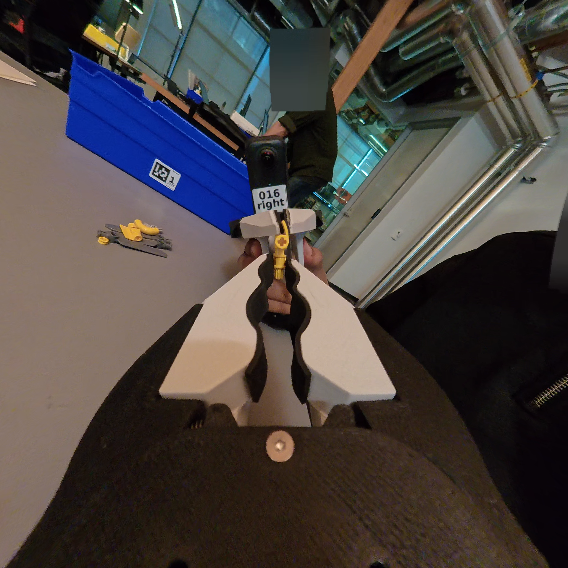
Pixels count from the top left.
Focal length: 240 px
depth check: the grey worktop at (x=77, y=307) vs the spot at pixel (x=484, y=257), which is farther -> The spot at pixel (x=484, y=257).
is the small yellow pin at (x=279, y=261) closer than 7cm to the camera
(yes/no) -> No.
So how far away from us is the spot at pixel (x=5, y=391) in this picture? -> 10.8cm.
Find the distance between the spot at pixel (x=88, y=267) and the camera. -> 19.0cm.
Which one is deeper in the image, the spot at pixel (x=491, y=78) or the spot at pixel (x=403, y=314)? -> The spot at pixel (x=491, y=78).
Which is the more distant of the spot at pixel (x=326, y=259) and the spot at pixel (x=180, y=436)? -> The spot at pixel (x=326, y=259).
